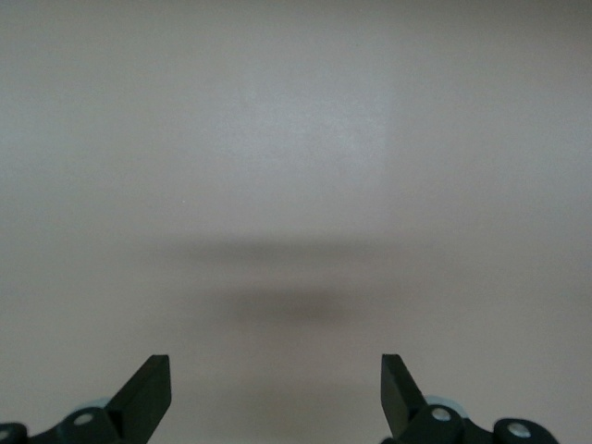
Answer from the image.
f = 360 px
Range to the surface at (341, 353)? Answer in m. Just the number. Answer: 0.519
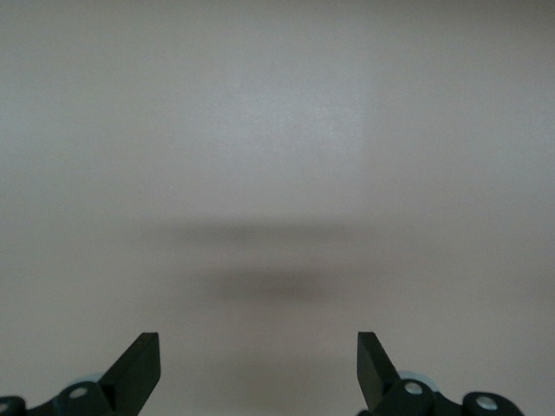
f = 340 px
Range to the surface at (154, 146)? Answer in m. Just the number. Answer: 0.480
